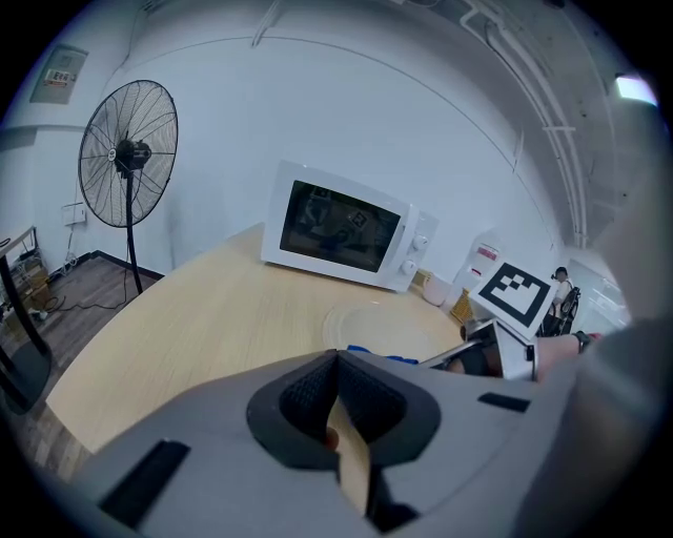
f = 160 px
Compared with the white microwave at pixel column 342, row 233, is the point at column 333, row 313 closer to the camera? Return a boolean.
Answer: true
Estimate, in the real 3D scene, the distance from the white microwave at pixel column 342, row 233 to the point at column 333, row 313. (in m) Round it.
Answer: 0.19 m
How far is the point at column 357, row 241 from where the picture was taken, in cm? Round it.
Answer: 39 cm
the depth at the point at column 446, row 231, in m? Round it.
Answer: 1.17 m
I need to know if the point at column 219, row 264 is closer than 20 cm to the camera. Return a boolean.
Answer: false
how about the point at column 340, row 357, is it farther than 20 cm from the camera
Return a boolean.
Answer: false
